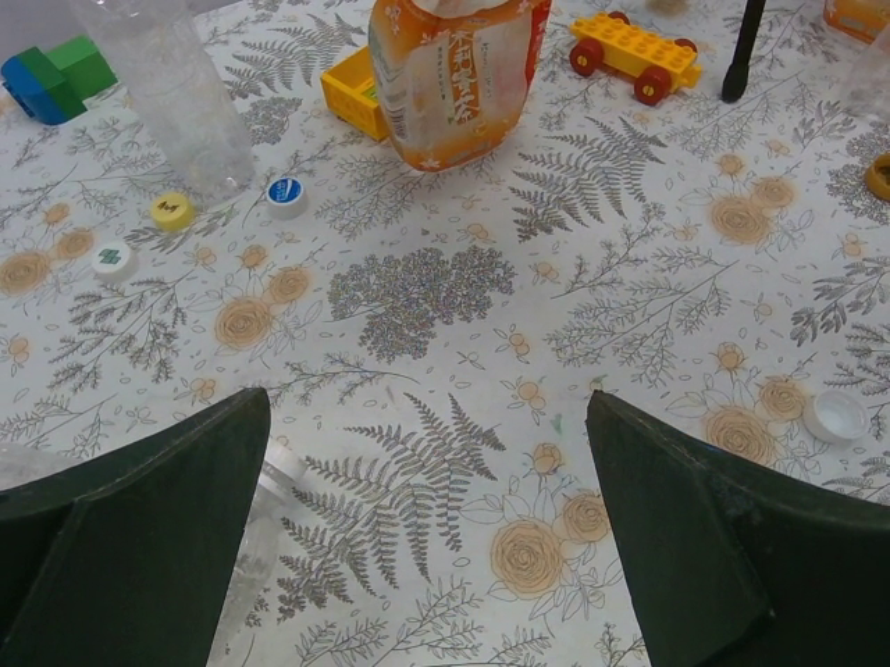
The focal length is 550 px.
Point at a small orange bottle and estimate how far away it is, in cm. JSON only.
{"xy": [455, 61], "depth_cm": 35.6}
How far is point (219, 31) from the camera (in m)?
0.53
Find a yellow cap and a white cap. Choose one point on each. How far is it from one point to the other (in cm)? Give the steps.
Yellow cap: pixel (171, 209), depth ≈ 41.3 cm
White cap: pixel (116, 260), depth ≈ 39.2 cm
Difference across the image ≈ 5.2 cm
Depth difference = 41.3 − 39.2 = 2.1 cm
Distance = √(difference across the image² + depth difference²) = √(5.2² + 2.1²) = 5.6 cm
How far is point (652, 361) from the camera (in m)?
0.35
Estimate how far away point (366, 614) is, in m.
0.29
